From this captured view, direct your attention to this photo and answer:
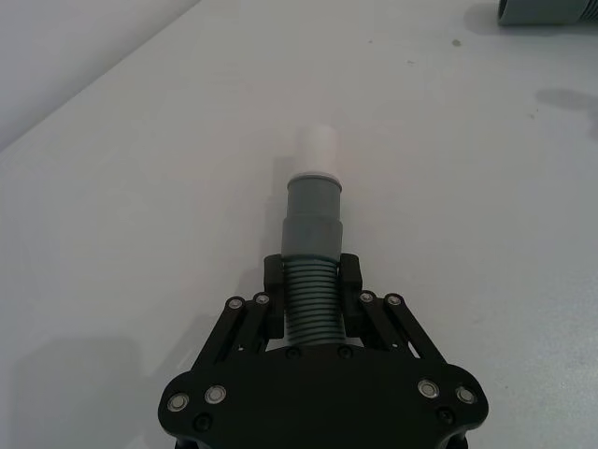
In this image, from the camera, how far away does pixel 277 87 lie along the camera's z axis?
0.203 metres

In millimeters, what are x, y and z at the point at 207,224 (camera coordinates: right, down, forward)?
(-41, -1, 168)

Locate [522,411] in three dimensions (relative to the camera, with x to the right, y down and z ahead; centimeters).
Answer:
(8.3, 6.8, 13.4)

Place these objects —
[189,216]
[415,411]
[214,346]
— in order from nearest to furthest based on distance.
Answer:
1. [415,411]
2. [214,346]
3. [189,216]

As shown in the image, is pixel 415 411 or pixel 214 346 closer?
pixel 415 411

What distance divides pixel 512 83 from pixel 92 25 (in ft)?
0.846

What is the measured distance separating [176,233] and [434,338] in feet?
0.390

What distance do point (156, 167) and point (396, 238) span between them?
120 mm

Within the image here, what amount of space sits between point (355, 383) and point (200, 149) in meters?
0.136

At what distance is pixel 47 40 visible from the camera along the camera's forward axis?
8.51 inches

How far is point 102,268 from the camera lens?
16.0cm

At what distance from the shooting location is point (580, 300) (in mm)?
152

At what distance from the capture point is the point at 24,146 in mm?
193

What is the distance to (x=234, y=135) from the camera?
0.622 feet

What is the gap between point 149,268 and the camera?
16.0cm

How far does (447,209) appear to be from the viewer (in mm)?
170

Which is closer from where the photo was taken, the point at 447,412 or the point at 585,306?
the point at 447,412

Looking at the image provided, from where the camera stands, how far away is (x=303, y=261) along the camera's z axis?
0.153 meters

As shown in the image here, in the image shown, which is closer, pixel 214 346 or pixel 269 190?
pixel 214 346

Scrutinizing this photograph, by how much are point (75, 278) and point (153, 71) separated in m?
0.127

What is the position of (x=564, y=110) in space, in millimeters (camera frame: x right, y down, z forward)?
(145, -62, 197)

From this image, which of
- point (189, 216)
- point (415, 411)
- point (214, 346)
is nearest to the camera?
point (415, 411)

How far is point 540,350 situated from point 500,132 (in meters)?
0.110
